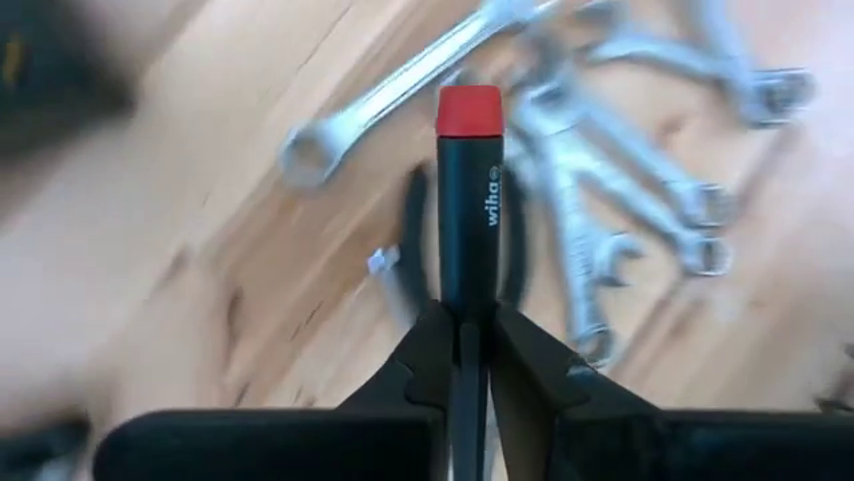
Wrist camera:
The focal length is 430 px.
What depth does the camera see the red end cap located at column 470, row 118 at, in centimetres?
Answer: 8.1 cm.
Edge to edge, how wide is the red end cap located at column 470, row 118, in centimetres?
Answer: 1.2 cm.
